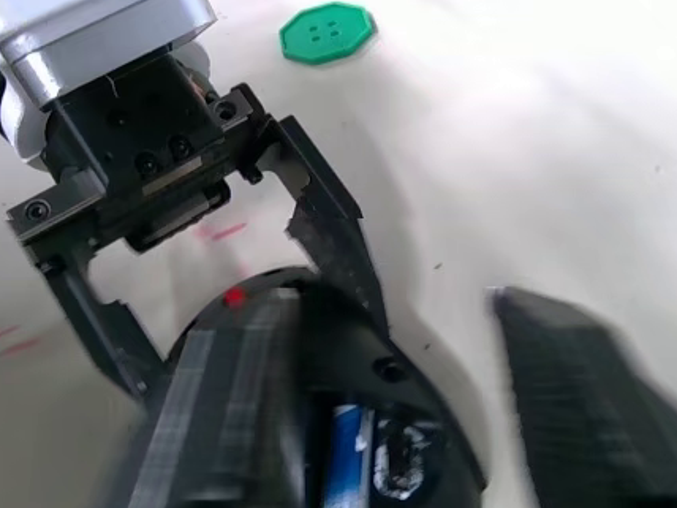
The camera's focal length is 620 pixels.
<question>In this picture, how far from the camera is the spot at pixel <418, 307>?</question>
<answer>21.7cm</answer>
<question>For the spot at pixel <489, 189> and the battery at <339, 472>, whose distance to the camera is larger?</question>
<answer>The spot at pixel <489, 189></answer>
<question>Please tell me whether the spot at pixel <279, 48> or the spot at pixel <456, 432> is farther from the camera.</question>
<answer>The spot at pixel <279, 48></answer>
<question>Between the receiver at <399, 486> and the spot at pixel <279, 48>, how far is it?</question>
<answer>25.2cm</answer>
